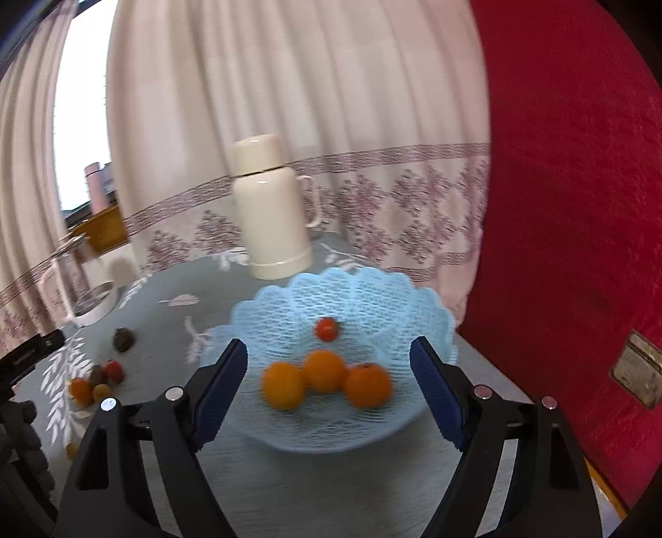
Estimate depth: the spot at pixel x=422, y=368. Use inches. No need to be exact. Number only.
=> 4
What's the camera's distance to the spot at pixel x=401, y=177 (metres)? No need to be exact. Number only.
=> 0.71
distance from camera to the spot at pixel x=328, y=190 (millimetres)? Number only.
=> 686
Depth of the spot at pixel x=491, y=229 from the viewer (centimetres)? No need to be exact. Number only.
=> 88
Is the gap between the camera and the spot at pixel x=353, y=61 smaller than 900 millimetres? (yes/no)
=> yes
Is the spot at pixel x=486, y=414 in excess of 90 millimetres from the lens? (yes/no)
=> no
